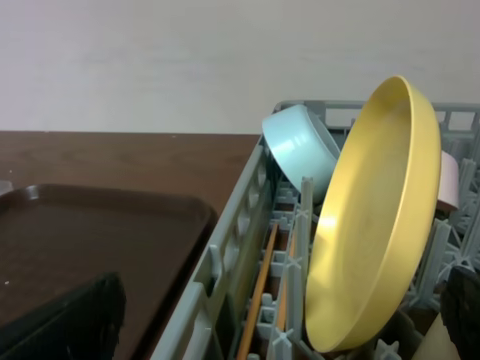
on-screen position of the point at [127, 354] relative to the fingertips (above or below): Below.
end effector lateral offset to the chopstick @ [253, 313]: 0.021 meters to the left.
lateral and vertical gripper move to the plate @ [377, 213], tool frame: 0.073 meters to the right / 0.053 meters down.
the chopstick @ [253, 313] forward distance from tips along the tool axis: 0.122 meters.
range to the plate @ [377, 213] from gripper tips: 0.166 meters.
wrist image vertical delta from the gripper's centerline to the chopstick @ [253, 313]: 0.137 meters down.
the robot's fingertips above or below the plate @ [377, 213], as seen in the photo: Below.
